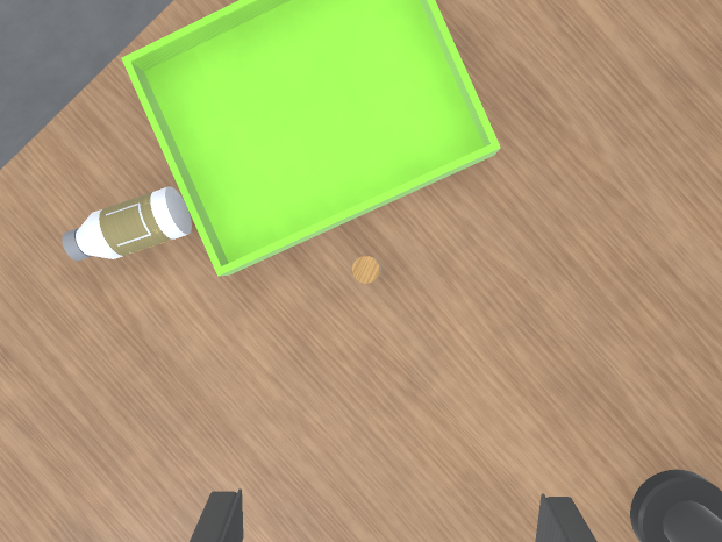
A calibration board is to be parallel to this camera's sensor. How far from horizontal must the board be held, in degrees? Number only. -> 5
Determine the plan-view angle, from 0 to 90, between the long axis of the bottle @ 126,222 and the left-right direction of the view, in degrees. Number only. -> 18
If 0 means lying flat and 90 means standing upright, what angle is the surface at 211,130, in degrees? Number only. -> 0
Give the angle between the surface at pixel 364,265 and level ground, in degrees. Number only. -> 0
